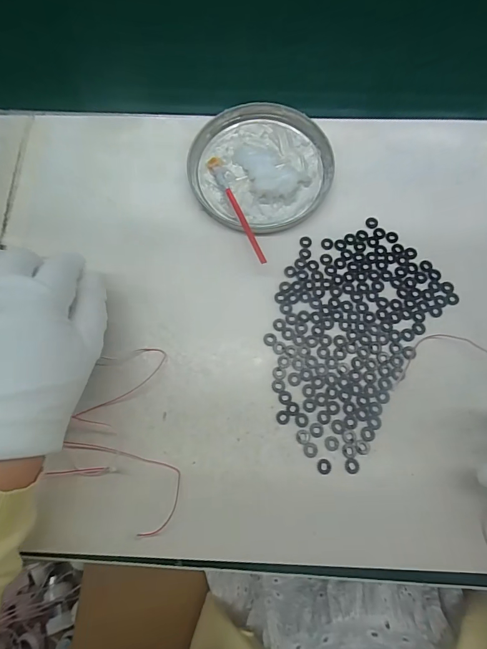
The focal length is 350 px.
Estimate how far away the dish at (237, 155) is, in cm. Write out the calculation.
Opposite edges: (186, 167), (334, 167)
True span ≈ 13.8 cm
Apparent span = 334 − 186 = 148 px
Depth = focal length × true span ÷ apparent span = 350 × 13.8 ÷ 148 = 32.6 cm
